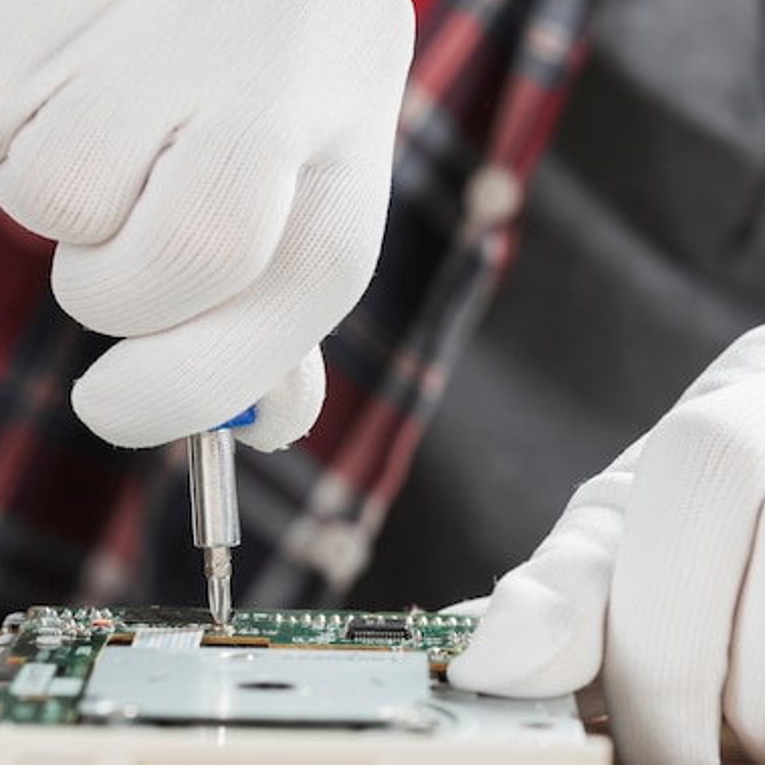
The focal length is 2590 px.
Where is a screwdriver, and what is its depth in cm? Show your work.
Position in the image: (216, 507)
Edge pixels: (216, 426), (216, 624)
Span in the image = 624 - 426 = 198 px
Real span: about 3.6 cm
Depth = focal length * real span / span in the image = 2590 * 3.6 / 198 = 47.1 cm
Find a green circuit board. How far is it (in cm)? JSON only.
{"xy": [81, 634], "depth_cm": 44.7}
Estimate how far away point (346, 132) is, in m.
0.483
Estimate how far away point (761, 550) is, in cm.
41.8
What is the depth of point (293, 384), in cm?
48.6
